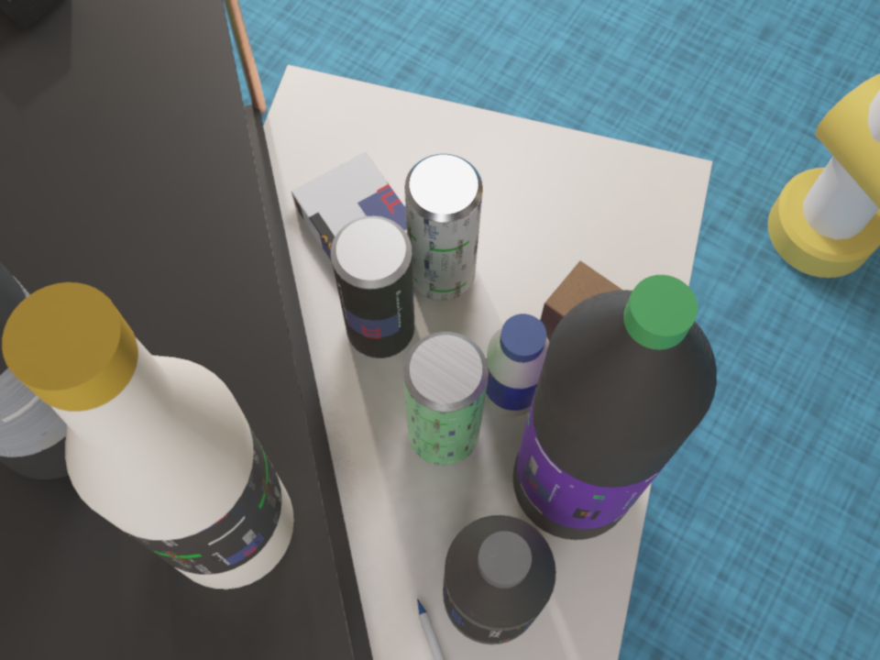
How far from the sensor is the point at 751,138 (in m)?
0.847

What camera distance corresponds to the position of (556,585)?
70.3cm

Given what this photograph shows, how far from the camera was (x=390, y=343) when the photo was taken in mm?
738

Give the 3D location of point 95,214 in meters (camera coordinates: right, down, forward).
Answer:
(-0.183, -0.062, 0.534)

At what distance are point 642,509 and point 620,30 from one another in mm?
427

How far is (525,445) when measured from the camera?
63.3cm

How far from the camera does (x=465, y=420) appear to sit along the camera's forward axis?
64.2 centimetres

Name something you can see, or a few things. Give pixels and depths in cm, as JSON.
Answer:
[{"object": "bottle", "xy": [497, 578], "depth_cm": 56.3}]

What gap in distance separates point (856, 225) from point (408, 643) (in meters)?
0.448

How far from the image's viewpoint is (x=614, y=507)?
2.051ft

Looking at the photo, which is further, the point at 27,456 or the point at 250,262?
the point at 250,262

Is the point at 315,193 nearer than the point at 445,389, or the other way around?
the point at 445,389

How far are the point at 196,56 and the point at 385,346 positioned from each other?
10.09 inches

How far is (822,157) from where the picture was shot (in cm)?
84.0

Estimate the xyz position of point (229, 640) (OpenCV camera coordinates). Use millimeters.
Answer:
(-94, 139, 451)

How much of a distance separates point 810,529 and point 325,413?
361 mm

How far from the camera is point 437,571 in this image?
70.6cm
